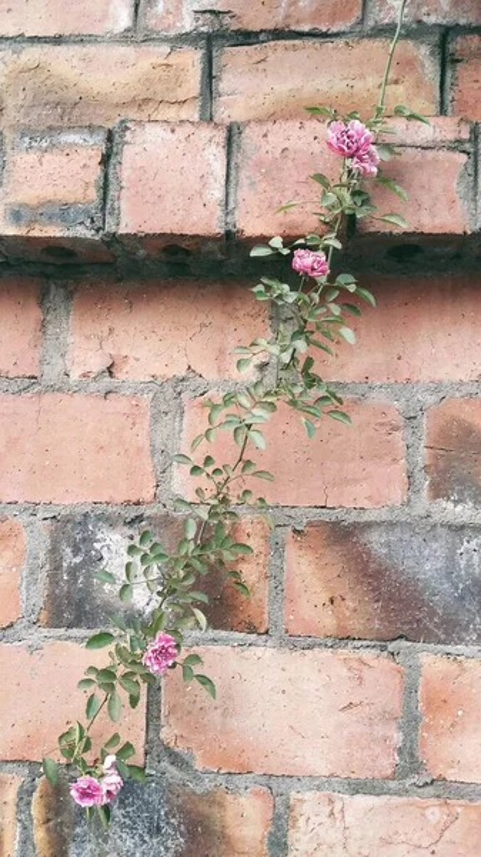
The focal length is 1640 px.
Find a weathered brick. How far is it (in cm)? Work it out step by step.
Position in the image: (157, 822)
Endpoints: (34, 824), (269, 822)
Size in pixels = √((269 − 34)² + (824 − 822)²) = 235 px
Real size ≈ 23.4 cm
Distance = focal length × real size ÷ size in pixels = 1640 × 23.4 ÷ 235 = 163.3 cm
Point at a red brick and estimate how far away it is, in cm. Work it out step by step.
Position in the image: (289, 713)
Endpoints: (166, 710), (400, 713)
Size in pixels = √((400 − 166)² + (713 − 710)²) = 234 px
Real size ≈ 23.4 cm
Distance = focal length × real size ÷ size in pixels = 1640 × 23.4 ÷ 234 = 164.0 cm
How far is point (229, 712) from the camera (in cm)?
165.0
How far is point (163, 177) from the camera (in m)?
1.68
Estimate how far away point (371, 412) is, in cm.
169.3
